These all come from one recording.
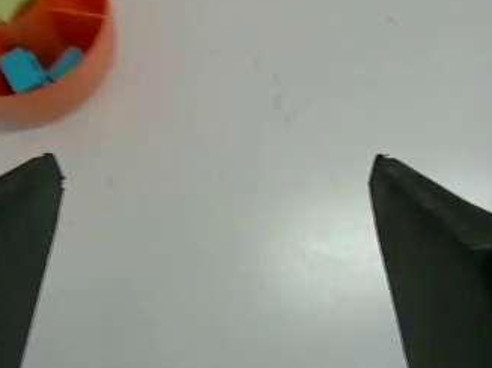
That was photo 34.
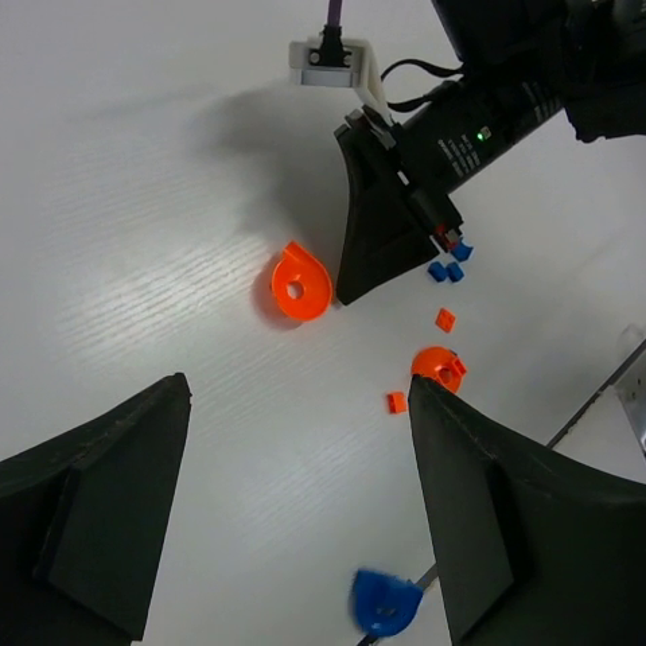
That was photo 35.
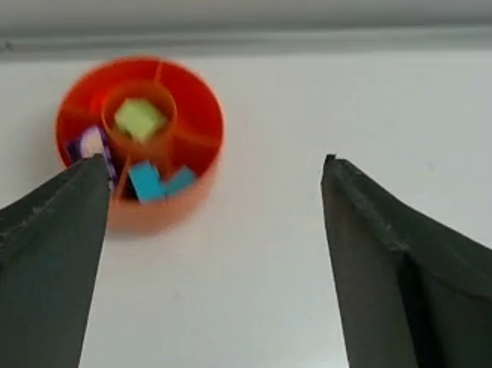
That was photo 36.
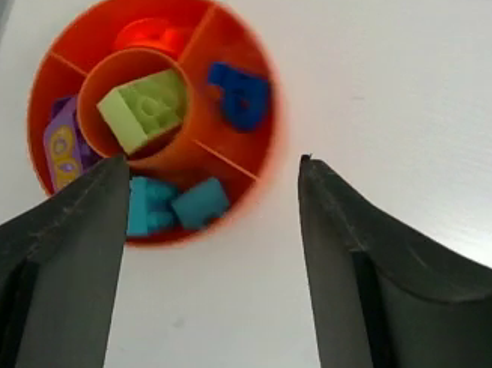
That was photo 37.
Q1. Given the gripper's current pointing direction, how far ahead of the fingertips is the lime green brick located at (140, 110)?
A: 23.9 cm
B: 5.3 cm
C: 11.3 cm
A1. C

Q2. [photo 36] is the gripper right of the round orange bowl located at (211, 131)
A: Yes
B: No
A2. A

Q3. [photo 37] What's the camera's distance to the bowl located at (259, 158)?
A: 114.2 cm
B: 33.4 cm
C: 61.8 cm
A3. B

